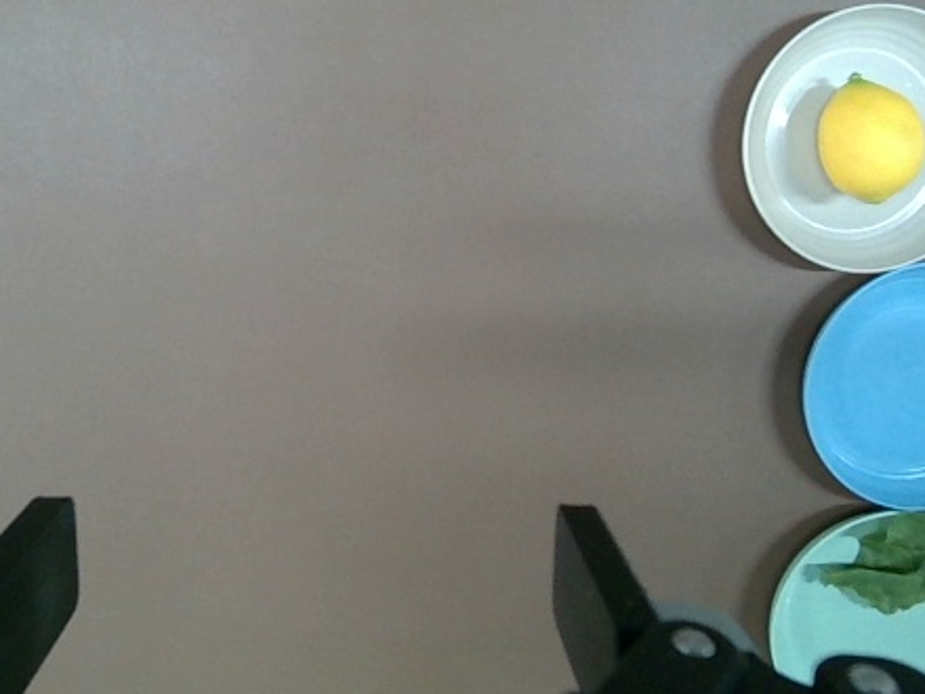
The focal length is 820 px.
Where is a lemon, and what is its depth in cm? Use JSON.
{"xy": [873, 133], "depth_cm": 55.3}
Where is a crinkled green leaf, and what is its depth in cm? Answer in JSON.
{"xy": [919, 558], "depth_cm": 65.0}
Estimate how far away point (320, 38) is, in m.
0.597
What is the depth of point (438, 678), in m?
0.658
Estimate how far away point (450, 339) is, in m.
0.626
